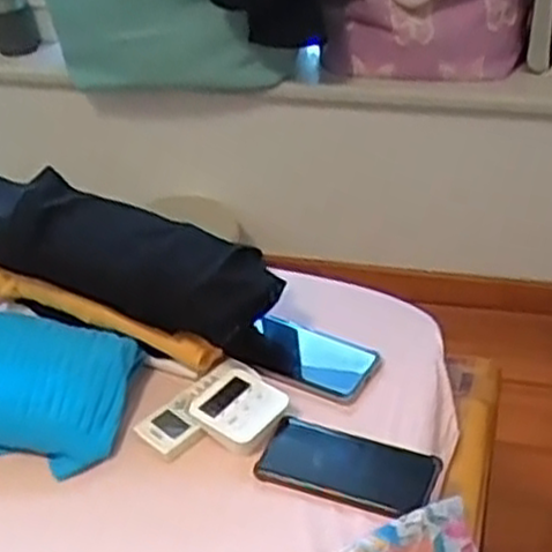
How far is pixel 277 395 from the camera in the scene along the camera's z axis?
838 mm

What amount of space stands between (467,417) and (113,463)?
14.40 inches

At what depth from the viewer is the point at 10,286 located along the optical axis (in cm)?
97.3

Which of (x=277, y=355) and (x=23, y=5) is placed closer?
(x=277, y=355)

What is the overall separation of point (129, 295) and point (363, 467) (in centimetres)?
31.0

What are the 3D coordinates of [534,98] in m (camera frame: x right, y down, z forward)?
(0.439, -0.300, 1.466)

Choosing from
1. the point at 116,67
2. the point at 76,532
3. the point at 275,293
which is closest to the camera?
the point at 76,532

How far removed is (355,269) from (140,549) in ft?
3.523

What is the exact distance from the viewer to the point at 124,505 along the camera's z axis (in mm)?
798

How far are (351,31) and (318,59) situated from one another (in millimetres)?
79

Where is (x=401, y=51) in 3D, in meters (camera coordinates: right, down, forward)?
(0.227, -0.402, 1.579)

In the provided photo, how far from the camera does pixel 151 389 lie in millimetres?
919

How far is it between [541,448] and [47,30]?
4.112 feet

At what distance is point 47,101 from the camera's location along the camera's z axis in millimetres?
1801

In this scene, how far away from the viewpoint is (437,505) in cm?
73.2

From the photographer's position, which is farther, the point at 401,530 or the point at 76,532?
the point at 76,532

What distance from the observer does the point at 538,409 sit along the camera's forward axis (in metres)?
1.523

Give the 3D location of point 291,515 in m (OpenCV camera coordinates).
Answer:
(0.014, 0.214, 0.757)

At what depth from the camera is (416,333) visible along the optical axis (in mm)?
937

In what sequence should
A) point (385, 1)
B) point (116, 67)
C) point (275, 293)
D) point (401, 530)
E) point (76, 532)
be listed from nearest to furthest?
point (401, 530), point (76, 532), point (275, 293), point (385, 1), point (116, 67)

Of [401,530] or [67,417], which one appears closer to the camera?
[401,530]

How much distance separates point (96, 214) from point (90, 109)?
0.933 meters

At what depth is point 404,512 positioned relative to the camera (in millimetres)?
731
